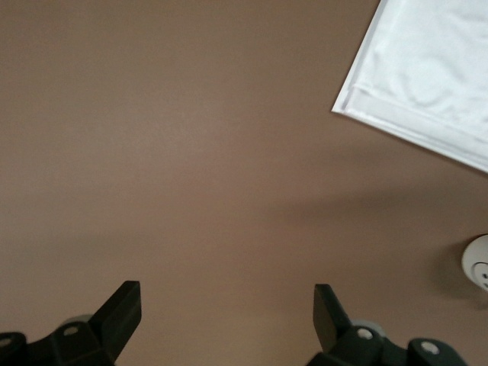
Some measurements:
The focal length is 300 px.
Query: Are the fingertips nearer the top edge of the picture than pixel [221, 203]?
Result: No.
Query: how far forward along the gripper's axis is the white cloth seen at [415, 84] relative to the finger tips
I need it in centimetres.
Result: 28.8 centimetres.
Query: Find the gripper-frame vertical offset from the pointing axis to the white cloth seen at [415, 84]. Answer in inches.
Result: 7.4 inches up.
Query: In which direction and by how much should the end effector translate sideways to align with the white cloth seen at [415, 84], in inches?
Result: 10.3 inches to the right.
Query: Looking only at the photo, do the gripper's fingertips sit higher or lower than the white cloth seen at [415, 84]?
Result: Lower.
